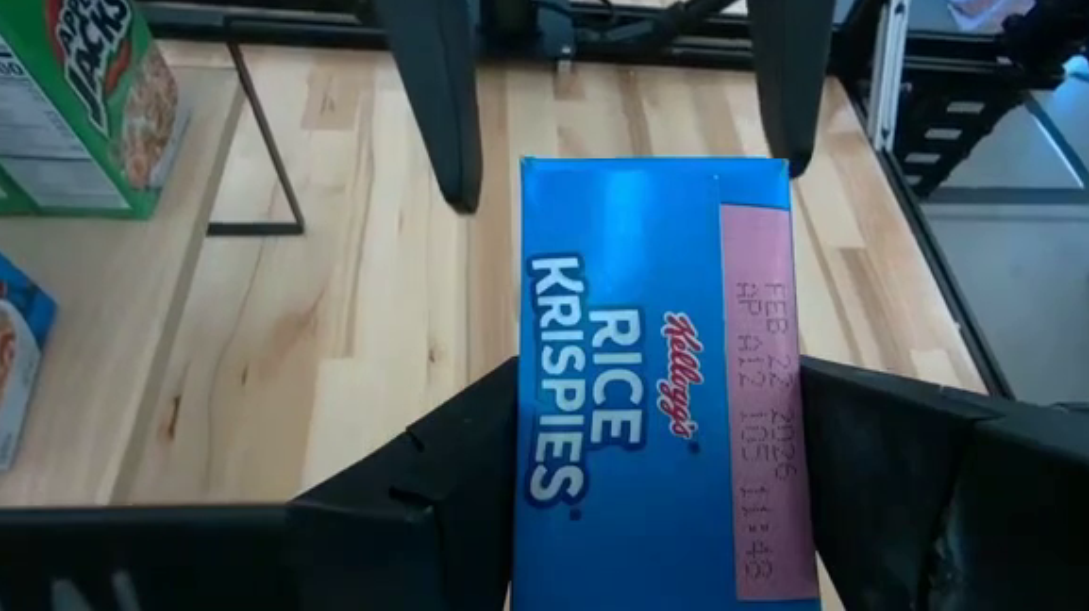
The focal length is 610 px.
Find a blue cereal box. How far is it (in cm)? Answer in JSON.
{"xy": [663, 525], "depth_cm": 8.4}
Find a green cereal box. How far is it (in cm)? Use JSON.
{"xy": [83, 114], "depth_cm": 23.1}
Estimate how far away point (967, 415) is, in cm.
6.4
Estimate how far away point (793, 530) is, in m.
0.085
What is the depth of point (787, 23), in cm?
11.9
